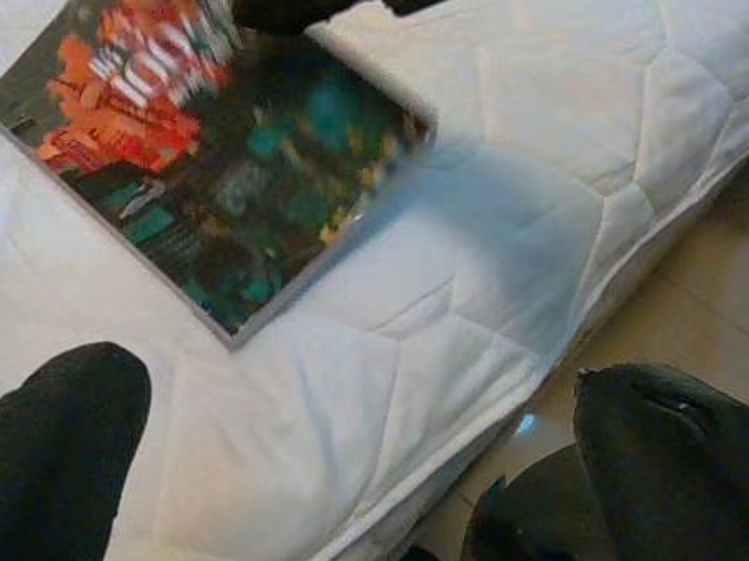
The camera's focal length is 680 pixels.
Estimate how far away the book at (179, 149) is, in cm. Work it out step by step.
True size: about 13.0 cm
Endpoints: (113, 228), (276, 37)
Apparent size = sqrt((276 - 113)^2 + (228 - 37)^2) = 251 px
Depth = focal length * true size / apparent size = 680 * 13.0 / 251 = 35.2 cm
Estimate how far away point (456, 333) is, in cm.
38.3
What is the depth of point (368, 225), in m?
0.380
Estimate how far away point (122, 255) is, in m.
0.347
